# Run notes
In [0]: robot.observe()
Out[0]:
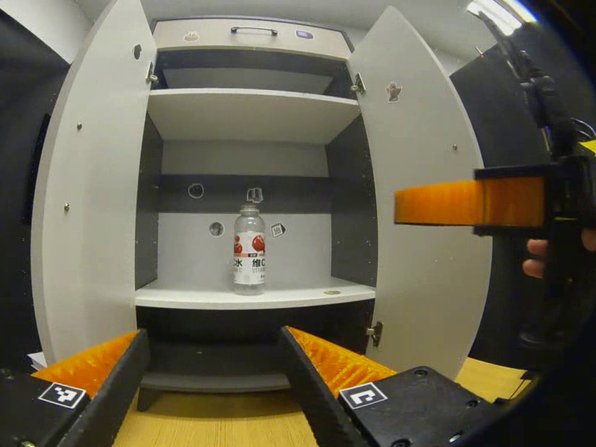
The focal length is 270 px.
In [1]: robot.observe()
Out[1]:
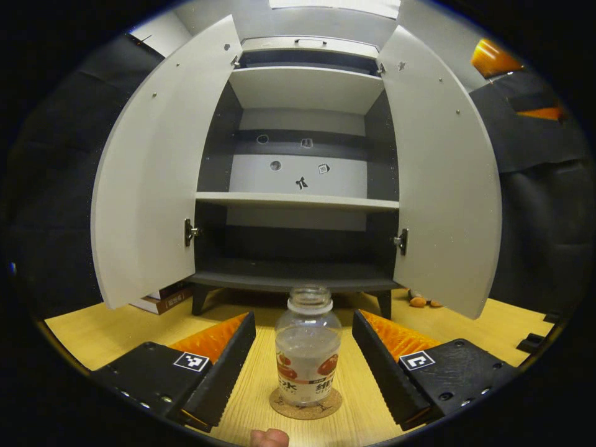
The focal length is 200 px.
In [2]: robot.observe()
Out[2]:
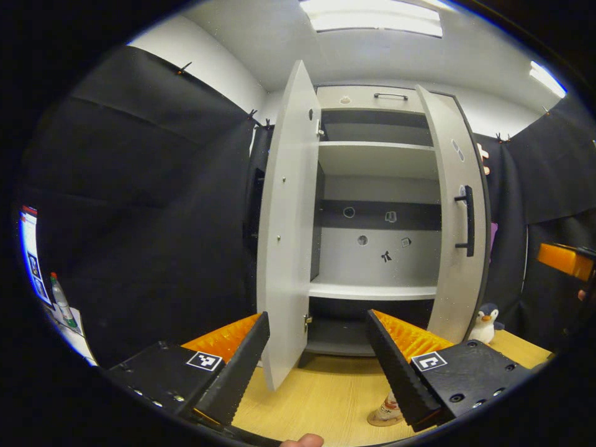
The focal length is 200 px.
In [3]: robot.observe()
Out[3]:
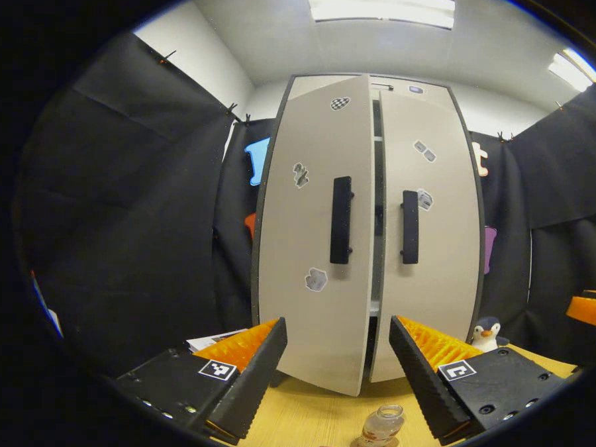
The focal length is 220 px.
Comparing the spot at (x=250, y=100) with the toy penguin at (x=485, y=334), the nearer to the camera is the toy penguin at (x=485, y=334).
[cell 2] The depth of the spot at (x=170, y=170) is 67.8 cm.
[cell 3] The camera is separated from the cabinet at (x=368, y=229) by 30.3 cm.
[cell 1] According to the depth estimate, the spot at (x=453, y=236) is 22.4 cm from the camera.
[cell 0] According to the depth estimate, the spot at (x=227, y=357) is 51.5 cm from the camera.
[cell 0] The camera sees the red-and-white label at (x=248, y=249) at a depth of 46.3 cm.
